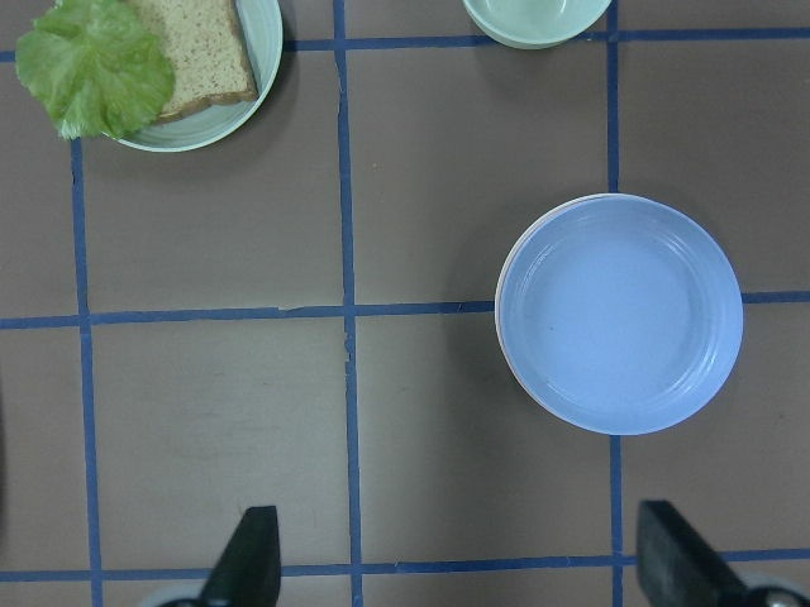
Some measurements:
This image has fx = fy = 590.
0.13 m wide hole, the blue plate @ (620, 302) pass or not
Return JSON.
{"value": false}
